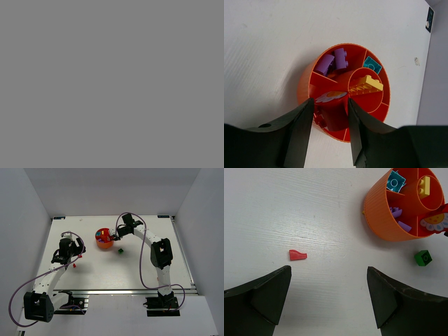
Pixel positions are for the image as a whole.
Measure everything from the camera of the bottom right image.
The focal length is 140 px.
the green brick @ 423,258 how wide
[A] 7 cm
[B] 4 cm

[B] 4 cm

Compute the depth of the green brick @ 423,258 in camera coordinates.
[A] 36 cm
[B] 54 cm

[A] 36 cm

